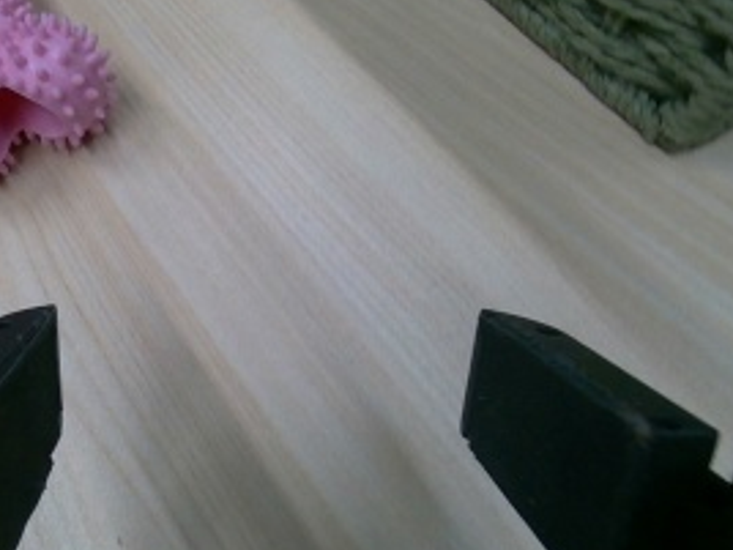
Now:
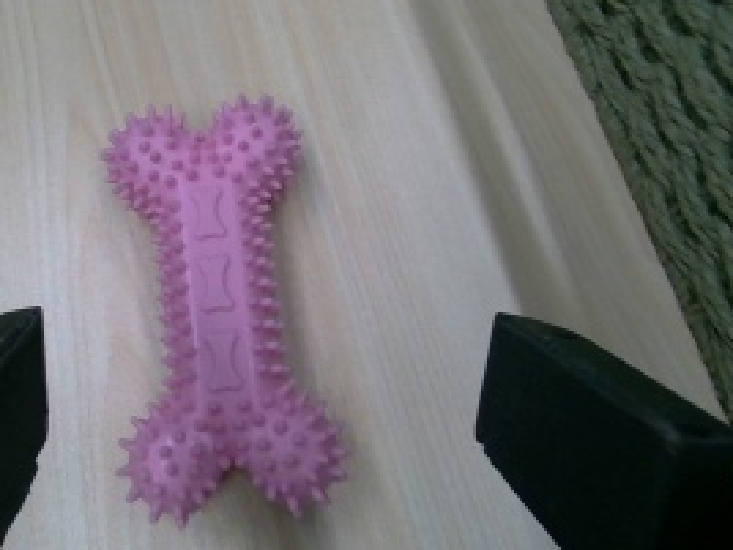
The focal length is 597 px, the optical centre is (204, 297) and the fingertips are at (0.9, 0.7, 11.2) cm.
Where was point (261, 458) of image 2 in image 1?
[22, 75]
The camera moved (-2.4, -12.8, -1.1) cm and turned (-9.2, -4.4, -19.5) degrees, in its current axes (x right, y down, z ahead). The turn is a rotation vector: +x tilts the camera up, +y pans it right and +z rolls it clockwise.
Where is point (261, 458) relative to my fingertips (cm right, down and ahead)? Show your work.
In image 1: (22, 75)
Lens distortion: small
Without the rotation = (22, 75) rotated by (9.2, 4.4, 19.5) degrees = (164, -81)
Disparity in y = -81 - 458 = -539 px
Pixels from centre = -81 - 297 = -378 px
Depth = (focal length × move down - pixels from centre × move ahead) / disparity = (597 × (-12.8) - (-378) × (-1.1)) / (-539) = (-7641.6 - 415.8) / (-539) = -8057.4 / (-539) = 14.9 cm
Right of the camera = (x - centre x) × depth / focal length = (261 - 204) × 14.9 / 597 = 1.4 cm
Down from the camera = (y - centre y) × depth / focal length = (458 - 297) × 14.9 / 597 = 4.0 cm
From the fingertips = (right, down, depth) - fingertips = (1.4, 4.0, 14.9) - (0.9, 0.7, 11.2) = (0.5, 3.3, 3.7) cm
Between the fingers? no
